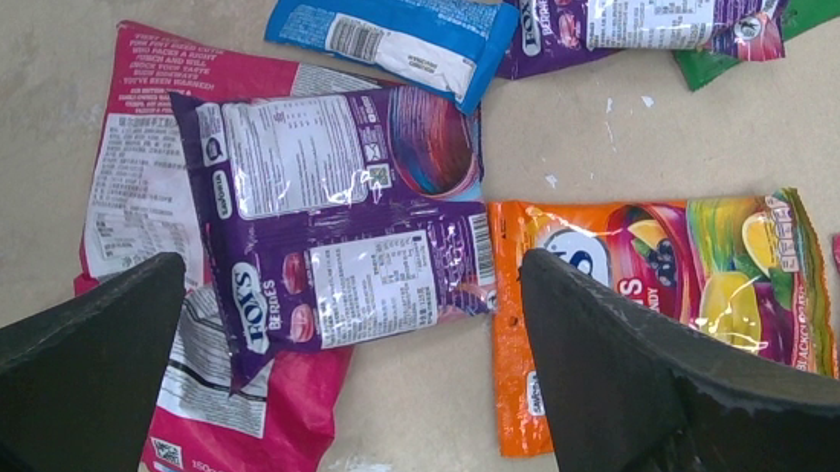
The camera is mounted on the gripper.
closest to fingertips between the blue packet located at (x=391, y=29) and the purple packet located at (x=336, y=226)	The purple packet.
forward fingertip travel left to the pink packet located at (x=133, y=190)	11.6 cm.
the pink packet located at (x=133, y=190) lateral side vs the fingertips	Left.
